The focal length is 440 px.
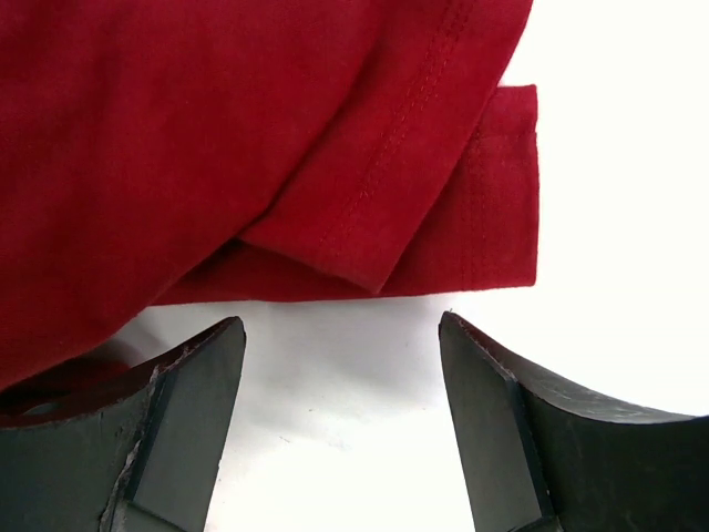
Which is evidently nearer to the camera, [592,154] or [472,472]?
[472,472]

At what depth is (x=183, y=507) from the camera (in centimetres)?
9.6

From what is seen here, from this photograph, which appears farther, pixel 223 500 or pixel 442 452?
pixel 223 500

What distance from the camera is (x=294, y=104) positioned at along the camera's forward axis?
132mm

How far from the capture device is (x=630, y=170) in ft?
0.475

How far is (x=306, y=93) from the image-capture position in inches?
5.17

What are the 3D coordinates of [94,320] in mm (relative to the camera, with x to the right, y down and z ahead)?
(-85, 17, 141)

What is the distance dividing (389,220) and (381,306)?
4.6 cm

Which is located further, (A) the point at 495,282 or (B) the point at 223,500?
(B) the point at 223,500

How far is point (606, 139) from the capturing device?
5.65 inches

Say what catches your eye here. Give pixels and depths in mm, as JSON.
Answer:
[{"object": "red shirt", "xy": [222, 133], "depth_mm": 134}]

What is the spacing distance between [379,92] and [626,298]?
114 mm

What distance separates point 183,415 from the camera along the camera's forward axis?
0.096 meters

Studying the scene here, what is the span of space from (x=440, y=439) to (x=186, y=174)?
0.470 ft

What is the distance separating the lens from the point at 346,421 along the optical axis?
0.622 feet

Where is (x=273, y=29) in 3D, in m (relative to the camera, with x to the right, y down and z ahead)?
(-0.024, -0.070, 0.127)

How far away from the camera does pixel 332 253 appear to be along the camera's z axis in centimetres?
13.7

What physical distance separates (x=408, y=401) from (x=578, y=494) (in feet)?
0.410
